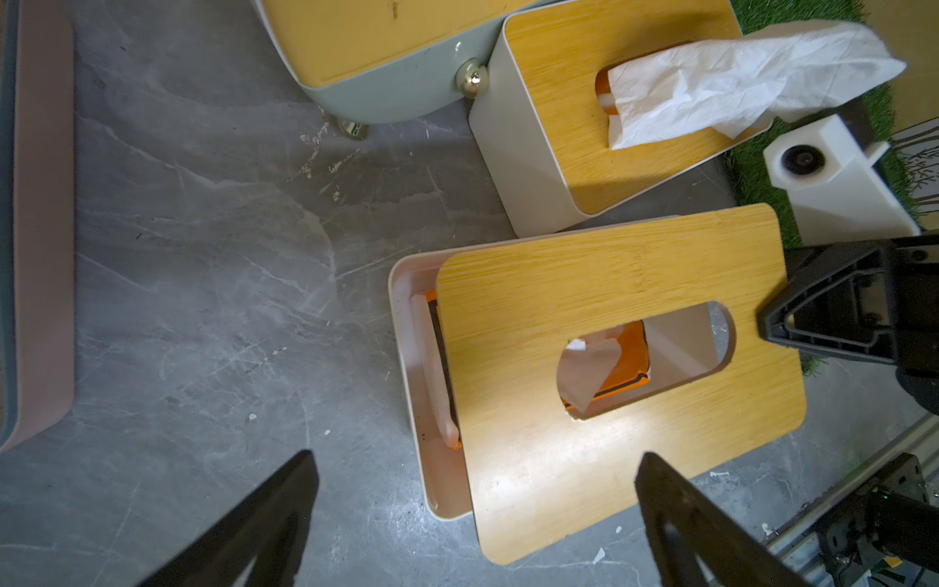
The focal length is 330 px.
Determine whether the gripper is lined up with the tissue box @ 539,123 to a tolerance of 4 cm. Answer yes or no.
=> no
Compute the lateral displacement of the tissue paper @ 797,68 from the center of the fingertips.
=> 17.5 cm to the right
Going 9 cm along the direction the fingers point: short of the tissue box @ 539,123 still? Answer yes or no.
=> yes
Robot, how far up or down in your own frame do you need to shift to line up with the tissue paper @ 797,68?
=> 10.6 cm up
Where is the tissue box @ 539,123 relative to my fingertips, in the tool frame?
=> 4.1 cm to the right; 8.0 cm up; 15.8 cm forward
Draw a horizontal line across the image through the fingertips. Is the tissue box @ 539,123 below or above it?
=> above
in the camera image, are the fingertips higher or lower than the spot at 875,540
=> higher
